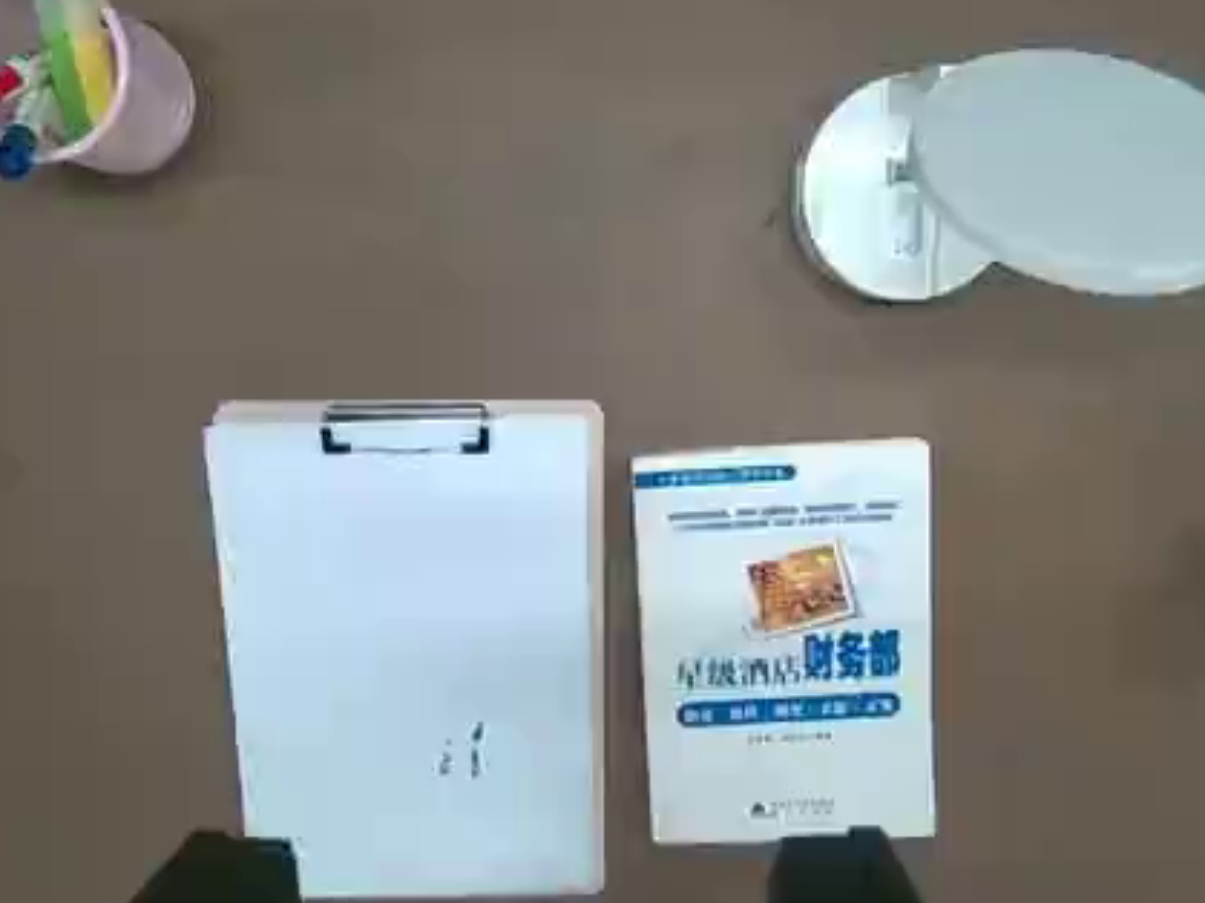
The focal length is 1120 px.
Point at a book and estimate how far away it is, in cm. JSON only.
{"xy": [780, 556], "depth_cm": 64.1}
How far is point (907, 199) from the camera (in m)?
0.59
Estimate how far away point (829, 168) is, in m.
0.58
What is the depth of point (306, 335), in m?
0.63
